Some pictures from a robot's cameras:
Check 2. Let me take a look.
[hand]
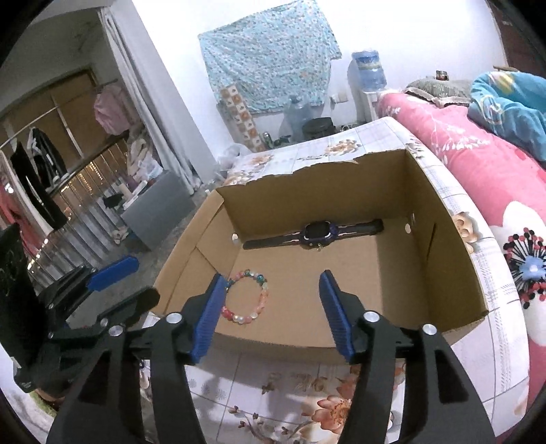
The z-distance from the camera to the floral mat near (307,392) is 16.8 centimetres.
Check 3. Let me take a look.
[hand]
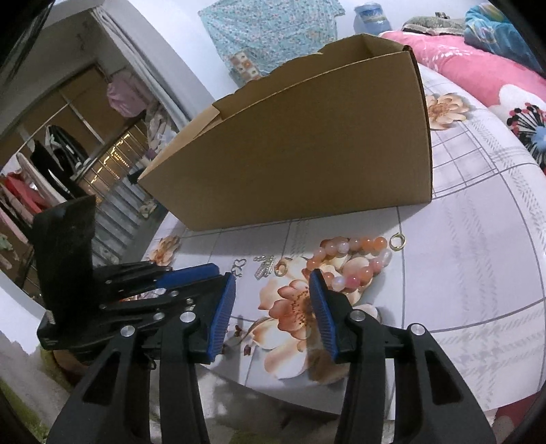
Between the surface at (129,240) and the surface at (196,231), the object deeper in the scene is the surface at (129,240).
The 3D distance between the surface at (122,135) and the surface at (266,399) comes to 300.0 centimetres.
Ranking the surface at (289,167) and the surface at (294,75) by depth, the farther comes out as the surface at (294,75).
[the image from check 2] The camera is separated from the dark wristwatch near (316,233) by 31.2 centimetres.
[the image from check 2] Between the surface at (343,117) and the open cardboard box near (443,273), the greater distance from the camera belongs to the surface at (343,117).
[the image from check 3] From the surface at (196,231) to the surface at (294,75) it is 26.6 centimetres.
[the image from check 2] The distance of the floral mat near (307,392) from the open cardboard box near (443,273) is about 17.9 centimetres.
